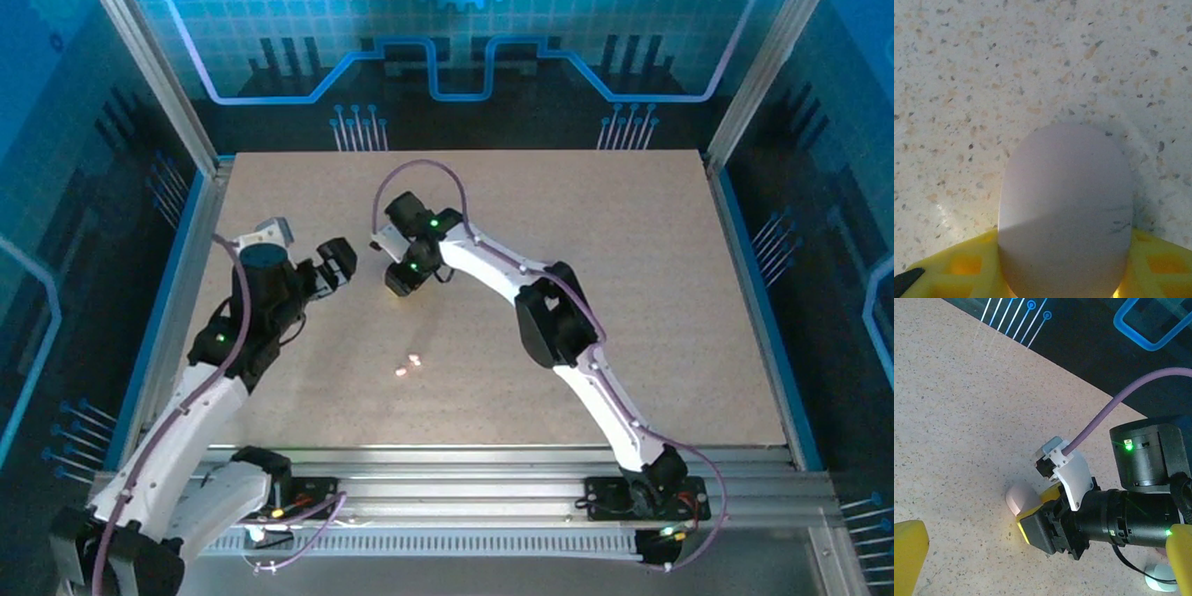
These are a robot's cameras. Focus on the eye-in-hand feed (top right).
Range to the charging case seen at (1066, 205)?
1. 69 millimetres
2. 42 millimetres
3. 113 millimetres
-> 1
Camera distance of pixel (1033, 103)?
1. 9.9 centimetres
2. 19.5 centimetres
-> 1
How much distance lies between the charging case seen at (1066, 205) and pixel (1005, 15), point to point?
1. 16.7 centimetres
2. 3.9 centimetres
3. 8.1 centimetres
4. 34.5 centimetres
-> 3
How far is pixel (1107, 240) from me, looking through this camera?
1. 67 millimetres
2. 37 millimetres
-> 1
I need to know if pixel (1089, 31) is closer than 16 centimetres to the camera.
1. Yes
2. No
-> 1
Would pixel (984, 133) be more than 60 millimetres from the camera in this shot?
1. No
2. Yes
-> 2
